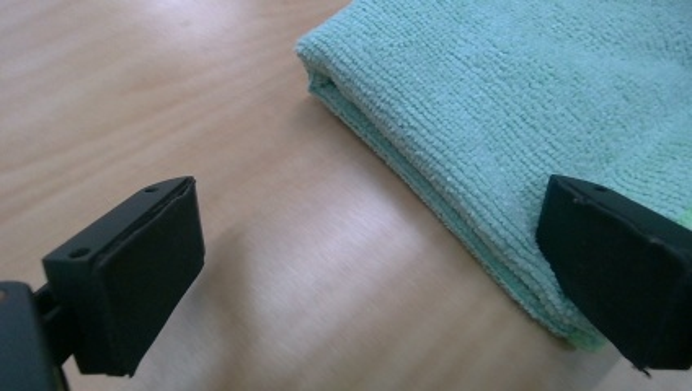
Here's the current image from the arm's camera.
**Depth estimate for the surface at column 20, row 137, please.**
The camera is 12.4 cm from the surface at column 20, row 137.

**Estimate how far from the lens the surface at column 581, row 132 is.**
Close to 9.7 cm.

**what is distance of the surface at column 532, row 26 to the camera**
Approximately 10.9 cm.

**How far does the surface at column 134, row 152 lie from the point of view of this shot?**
Roughly 12.0 cm.

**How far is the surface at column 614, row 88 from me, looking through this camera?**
Estimated at 10.2 cm.

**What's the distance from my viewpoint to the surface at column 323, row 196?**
11.1 cm or so.

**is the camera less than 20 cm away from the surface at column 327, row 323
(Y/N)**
Y

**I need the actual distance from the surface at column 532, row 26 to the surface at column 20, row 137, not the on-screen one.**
~17.7 cm

